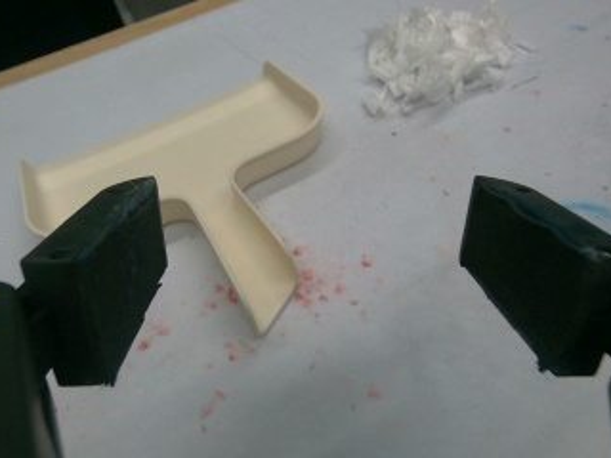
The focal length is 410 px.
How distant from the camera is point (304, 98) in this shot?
262mm

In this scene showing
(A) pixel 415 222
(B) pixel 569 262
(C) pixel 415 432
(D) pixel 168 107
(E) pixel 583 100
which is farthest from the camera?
(D) pixel 168 107

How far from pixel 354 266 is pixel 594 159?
13.9 cm

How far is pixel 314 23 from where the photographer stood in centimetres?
35.7

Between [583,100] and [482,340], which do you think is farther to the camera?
[583,100]

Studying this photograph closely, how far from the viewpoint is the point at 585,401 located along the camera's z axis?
14.0 cm

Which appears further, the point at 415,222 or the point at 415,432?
the point at 415,222

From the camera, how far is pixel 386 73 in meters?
0.285

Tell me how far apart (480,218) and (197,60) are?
0.304 meters

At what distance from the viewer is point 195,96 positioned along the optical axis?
29.7 cm

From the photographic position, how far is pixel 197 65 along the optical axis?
328mm

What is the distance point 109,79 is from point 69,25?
142.1 centimetres

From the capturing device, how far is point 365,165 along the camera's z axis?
0.751ft

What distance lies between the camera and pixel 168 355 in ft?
0.538

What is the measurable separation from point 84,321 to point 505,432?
133mm

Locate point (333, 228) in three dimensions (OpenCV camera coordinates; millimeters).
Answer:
(13, 0, 201)

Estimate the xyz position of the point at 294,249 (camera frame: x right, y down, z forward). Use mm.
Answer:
(-5, 9, 194)

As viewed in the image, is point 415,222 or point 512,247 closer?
point 512,247

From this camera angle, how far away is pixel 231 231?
205mm

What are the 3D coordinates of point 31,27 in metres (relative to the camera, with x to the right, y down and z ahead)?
(-0.961, -0.707, 1.400)

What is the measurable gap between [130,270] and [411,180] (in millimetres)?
166

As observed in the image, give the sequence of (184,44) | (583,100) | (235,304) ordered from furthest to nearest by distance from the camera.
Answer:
1. (184,44)
2. (583,100)
3. (235,304)
